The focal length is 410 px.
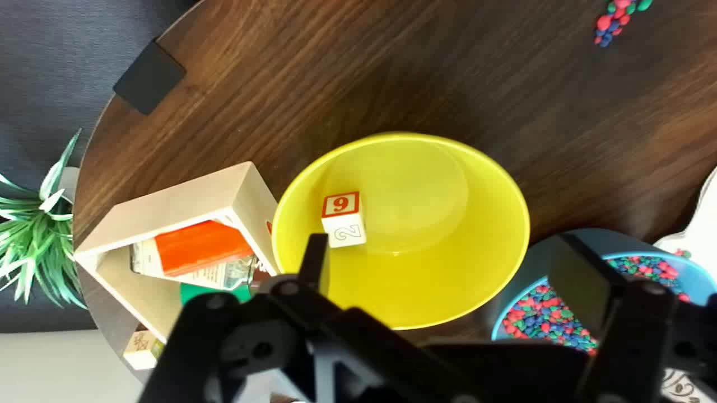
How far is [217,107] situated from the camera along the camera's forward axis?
295 millimetres

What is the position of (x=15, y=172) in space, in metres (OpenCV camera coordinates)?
(-0.902, -0.081, 1.075)

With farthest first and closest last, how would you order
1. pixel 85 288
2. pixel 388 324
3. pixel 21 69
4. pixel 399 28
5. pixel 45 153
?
pixel 45 153
pixel 21 69
pixel 85 288
pixel 388 324
pixel 399 28

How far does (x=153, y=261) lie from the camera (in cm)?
31.6

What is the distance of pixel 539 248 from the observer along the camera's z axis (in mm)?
356

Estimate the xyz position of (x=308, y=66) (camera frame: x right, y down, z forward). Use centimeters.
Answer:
(-3.5, -9.2, 27.7)

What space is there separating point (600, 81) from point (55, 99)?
3.664 ft

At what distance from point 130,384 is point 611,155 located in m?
1.386

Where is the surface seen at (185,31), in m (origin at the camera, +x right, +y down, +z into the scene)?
(-0.113, -0.111, 0.265)

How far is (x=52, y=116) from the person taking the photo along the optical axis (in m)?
0.982

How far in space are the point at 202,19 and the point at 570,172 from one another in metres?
0.287

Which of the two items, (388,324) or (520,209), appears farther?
(388,324)

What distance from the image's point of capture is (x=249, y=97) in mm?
290

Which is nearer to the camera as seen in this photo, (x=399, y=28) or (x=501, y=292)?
(x=399, y=28)

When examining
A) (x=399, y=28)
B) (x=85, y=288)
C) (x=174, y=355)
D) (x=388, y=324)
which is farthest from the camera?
(x=85, y=288)

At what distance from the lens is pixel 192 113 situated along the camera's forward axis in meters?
0.298

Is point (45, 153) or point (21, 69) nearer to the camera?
point (21, 69)

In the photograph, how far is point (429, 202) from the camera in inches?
13.27

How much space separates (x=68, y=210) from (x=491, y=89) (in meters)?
1.035

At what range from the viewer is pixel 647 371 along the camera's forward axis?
7.7 cm

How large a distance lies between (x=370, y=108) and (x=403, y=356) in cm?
23.4

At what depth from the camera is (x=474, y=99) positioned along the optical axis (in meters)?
0.289
